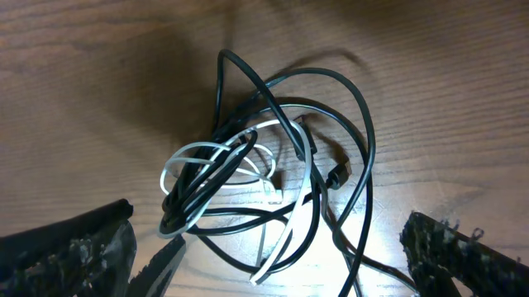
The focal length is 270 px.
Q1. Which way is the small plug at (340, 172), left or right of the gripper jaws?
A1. My answer: right.

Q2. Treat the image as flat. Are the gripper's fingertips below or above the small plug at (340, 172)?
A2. In the image, the gripper's fingertips are below the small plug at (340, 172).

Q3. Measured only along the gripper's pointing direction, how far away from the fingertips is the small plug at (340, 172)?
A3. Looks like 11.9 centimeters.

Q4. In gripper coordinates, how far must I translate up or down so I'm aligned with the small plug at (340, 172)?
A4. You'd move 3.9 centimeters down.

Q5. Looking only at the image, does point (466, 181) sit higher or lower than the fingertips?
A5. In the image, point (466, 181) appears higher than the fingertips.

